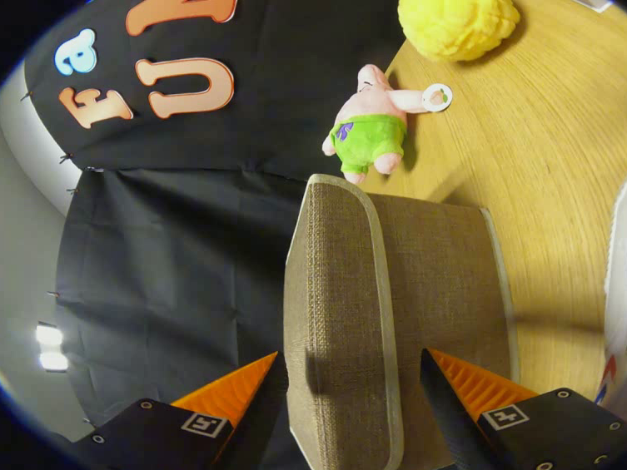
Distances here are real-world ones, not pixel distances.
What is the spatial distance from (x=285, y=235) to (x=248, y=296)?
0.289m

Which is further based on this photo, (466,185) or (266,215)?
(266,215)

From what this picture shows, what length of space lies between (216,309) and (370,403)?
2.968 ft

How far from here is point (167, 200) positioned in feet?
3.338

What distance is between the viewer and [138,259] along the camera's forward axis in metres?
0.966

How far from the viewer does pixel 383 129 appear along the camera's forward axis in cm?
39.1

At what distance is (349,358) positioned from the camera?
0.153m

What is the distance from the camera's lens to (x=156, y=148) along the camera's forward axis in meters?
0.978

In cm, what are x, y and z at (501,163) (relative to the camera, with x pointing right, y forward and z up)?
(19.6, 23.0, 9.0)

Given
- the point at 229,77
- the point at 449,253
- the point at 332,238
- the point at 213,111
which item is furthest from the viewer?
the point at 213,111

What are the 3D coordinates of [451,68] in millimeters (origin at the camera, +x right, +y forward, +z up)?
(190, 290, 286)

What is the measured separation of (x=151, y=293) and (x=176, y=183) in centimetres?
51.8

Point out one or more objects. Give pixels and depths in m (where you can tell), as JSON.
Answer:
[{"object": "yellow bumpy plush ball", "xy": [456, 12]}, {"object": "round tag", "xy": [437, 97], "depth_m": 0.327}, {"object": "pink starfish plush toy", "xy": [370, 123], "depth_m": 0.393}, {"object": "wooden desk", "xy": [559, 141], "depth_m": 0.152}]

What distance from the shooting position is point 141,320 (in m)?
0.913

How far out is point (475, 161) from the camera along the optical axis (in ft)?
0.891

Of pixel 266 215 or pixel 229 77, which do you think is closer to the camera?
pixel 229 77

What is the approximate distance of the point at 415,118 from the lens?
1.340 ft

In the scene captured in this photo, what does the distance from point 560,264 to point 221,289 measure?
98.4 centimetres
